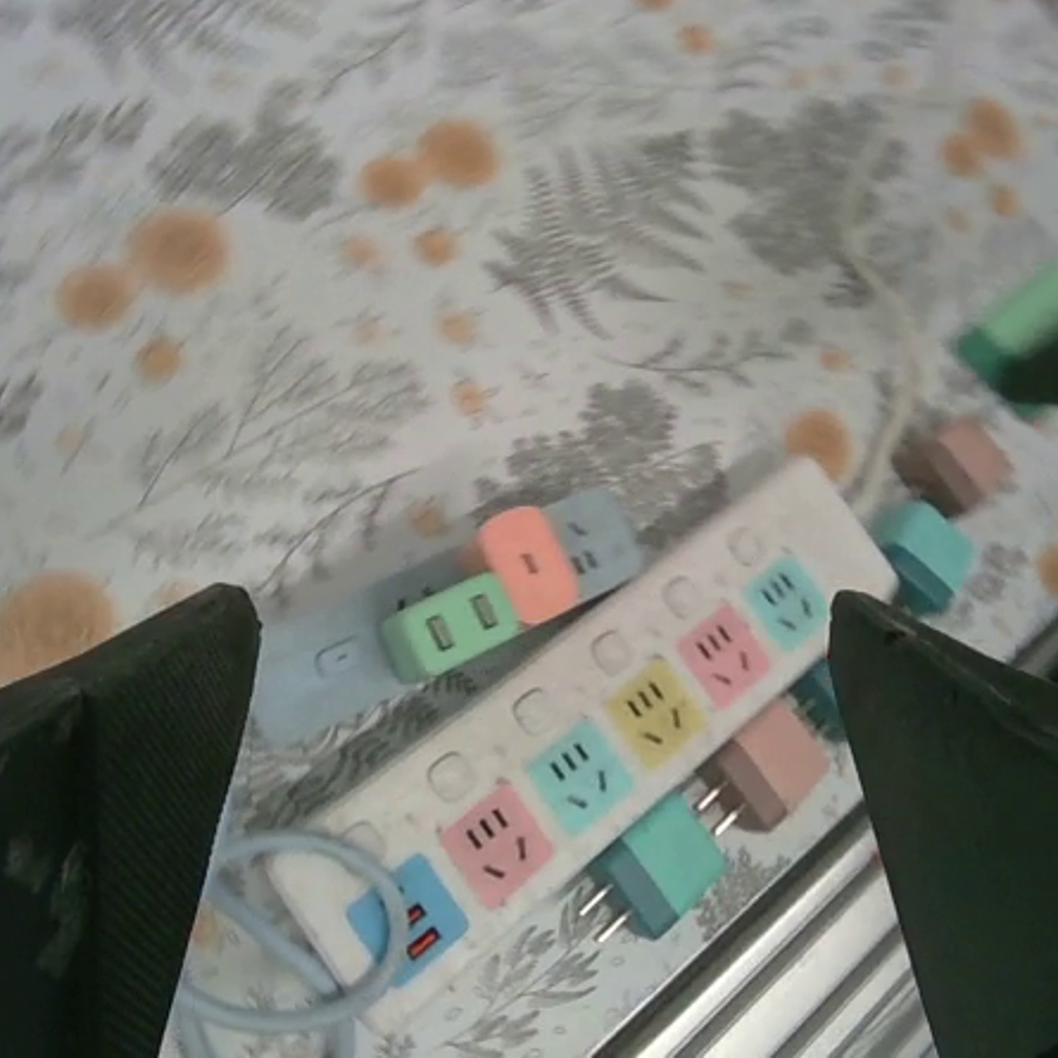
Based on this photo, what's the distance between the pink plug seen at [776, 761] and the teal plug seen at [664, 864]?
~2.7in.

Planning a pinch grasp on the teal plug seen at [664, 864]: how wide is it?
~1.8in.

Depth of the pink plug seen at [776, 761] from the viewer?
~15.8in.

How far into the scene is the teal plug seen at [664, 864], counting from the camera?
~14.7in.

